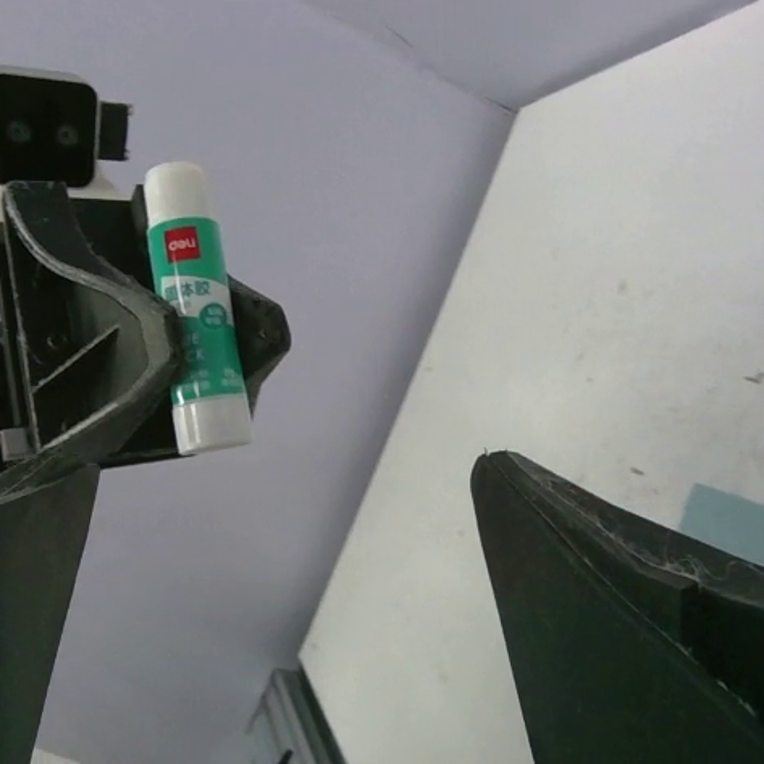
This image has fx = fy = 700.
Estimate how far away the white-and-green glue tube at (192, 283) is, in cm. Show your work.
Physical span ≈ 7.5 cm
Edges: (175, 164), (217, 450)
Apparent span = √((217 - 175)² + (450 - 164)²) = 289 px
Depth = focal length · physical span / apparent span = 700 · 7.5 / 289 = 18.2 cm
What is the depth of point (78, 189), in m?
0.281
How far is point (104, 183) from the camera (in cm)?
28.9
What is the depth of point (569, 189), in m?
0.657
